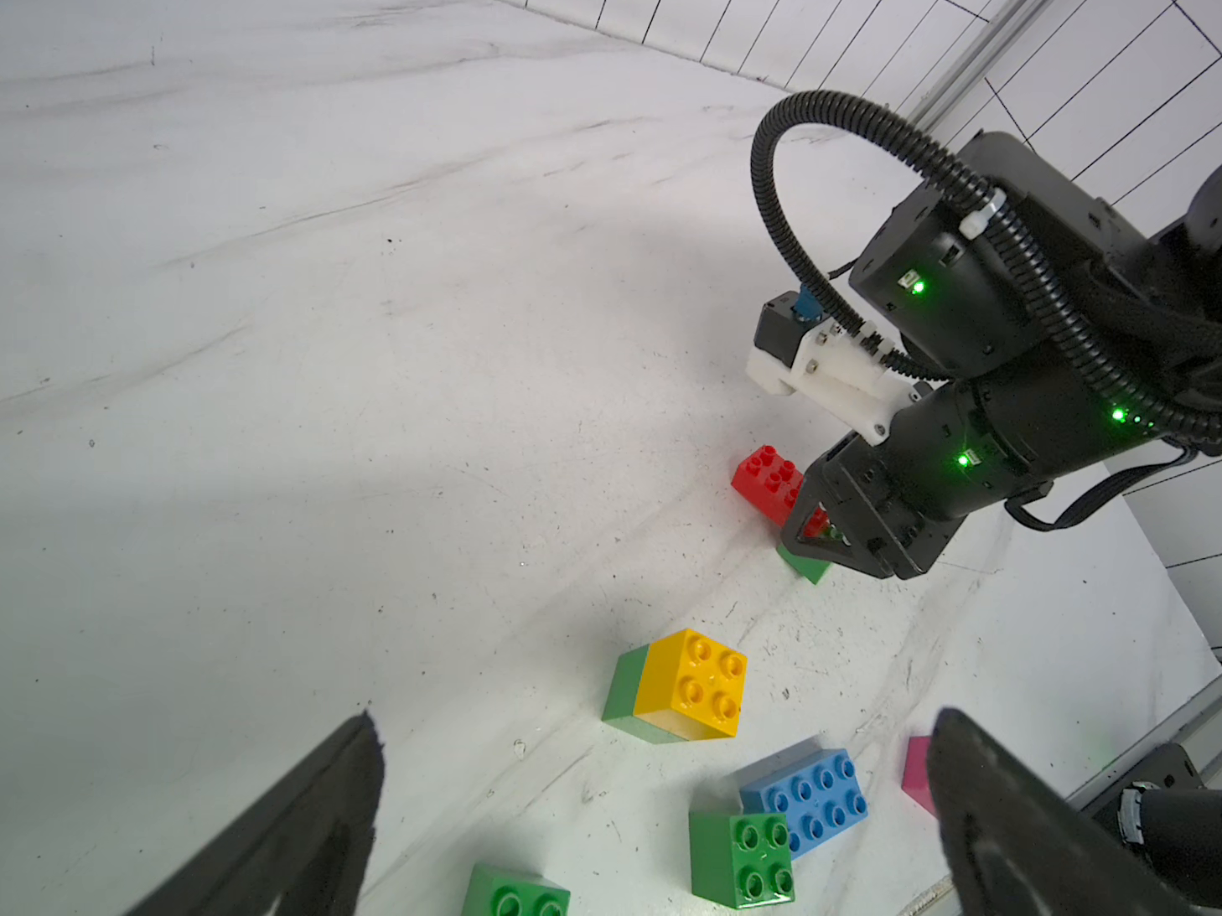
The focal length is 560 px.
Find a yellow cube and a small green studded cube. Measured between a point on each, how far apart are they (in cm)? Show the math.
Yellow cube: pixel (690, 690), depth ≈ 22.8 cm
Small green studded cube: pixel (740, 844), depth ≈ 24.6 cm
Gap across the image ≈ 7.5 cm
Depth gap = 24.6 − 22.8 = 1.8 cm
Distance = √(gap across the image² + depth gap²) = √(7.5² + 1.8²) = 7.7 cm
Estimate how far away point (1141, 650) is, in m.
0.500
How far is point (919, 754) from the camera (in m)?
0.343
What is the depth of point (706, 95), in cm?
58.7
